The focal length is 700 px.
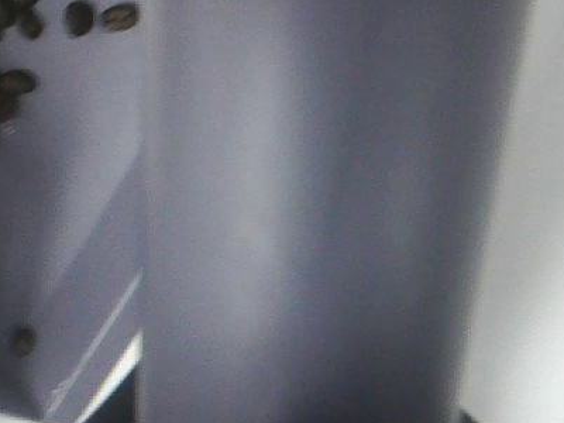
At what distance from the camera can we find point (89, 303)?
0.774ft

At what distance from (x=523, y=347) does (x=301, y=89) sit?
171mm

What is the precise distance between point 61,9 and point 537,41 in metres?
0.13

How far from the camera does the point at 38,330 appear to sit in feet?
0.80

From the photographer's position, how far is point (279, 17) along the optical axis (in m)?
0.06

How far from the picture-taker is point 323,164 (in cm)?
6.5

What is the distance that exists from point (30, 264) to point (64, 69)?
0.227ft

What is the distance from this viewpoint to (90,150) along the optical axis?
21.7 centimetres

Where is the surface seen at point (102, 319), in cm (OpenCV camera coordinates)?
(-6.0, 3.6, 23.7)

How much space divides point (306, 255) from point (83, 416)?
208 millimetres

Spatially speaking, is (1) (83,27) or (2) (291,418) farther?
(1) (83,27)

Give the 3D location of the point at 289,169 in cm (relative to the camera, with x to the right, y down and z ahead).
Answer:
(0.1, -0.4, 6.5)

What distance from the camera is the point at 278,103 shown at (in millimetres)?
64

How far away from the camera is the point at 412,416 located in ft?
0.29

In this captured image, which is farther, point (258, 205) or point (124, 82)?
point (124, 82)

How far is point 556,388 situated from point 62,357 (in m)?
0.16

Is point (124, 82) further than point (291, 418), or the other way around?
point (124, 82)

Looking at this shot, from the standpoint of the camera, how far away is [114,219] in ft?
0.73

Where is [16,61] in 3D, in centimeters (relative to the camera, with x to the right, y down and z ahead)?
(-8.0, -4.5, 21.2)

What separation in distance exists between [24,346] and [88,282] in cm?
3.8

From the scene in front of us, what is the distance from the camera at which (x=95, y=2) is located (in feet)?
0.66
